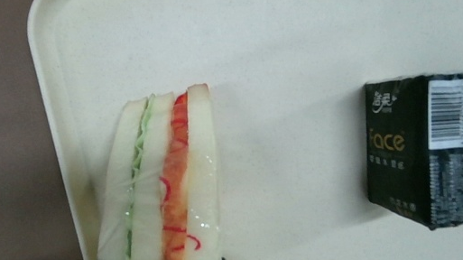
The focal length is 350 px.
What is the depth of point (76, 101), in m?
0.196
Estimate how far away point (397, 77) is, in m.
0.216
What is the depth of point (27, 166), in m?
0.196
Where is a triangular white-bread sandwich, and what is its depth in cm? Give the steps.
Location: (159, 249)
Opposite edges: (103, 216), (218, 217)
Size in pixels = sqrt((218 - 103)^2 + (217 - 216)^2) = 115 px
Real size: about 4.6 cm
Distance from the camera = focal length * real size / size in pixels = 350 * 4.6 / 115 = 14.0 cm
